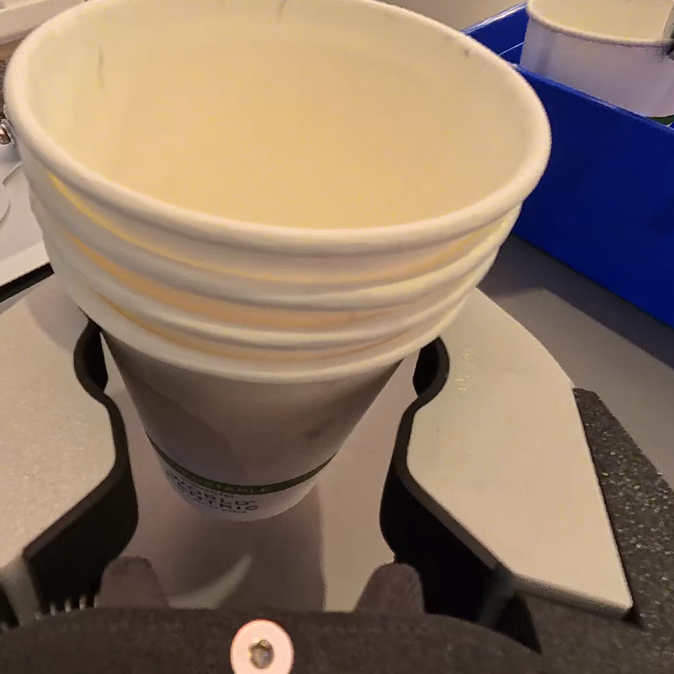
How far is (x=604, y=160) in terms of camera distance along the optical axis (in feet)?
0.893

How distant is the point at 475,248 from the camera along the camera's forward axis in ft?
0.254

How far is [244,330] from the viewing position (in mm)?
70

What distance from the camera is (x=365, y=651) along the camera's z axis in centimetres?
5.4

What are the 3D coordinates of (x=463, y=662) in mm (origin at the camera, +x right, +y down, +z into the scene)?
(11, 31, 54)

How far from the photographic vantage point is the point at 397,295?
0.070m

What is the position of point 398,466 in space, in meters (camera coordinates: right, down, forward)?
(0.008, 0.018, 0.077)

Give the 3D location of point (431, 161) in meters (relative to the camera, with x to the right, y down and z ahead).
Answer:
(0.020, -0.040, 0.116)

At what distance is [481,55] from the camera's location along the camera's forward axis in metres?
0.103

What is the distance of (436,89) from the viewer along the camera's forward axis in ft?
0.367

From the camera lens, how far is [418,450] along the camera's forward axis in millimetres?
80

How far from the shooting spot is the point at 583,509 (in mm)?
76
